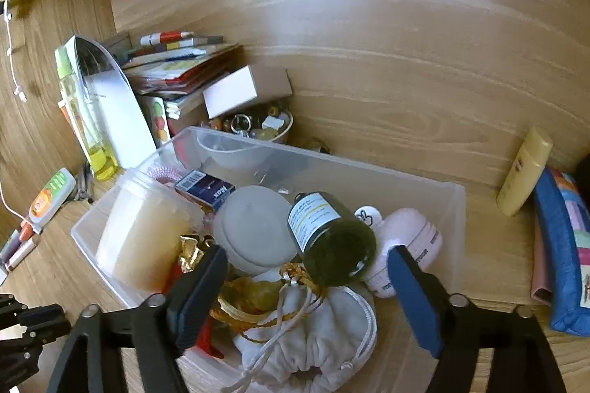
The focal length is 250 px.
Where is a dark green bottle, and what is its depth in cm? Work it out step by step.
Pixel: (335, 240)
Endpoints: (298, 249), (364, 222)
Apparent size = √((364 − 298)² + (249 − 222)²) = 71 px
True size ≈ 3.7 cm
Depth = focal length × true size / apparent size = 250 × 3.7 / 71 = 13.0 cm
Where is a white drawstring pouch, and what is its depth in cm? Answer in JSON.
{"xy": [322, 338], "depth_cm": 10.9}
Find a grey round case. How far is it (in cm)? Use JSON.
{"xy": [255, 226], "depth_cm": 17.4}
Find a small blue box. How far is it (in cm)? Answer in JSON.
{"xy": [206, 192], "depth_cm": 18.3}
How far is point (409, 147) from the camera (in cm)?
27.3
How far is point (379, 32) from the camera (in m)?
0.21
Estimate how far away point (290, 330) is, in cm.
11.2
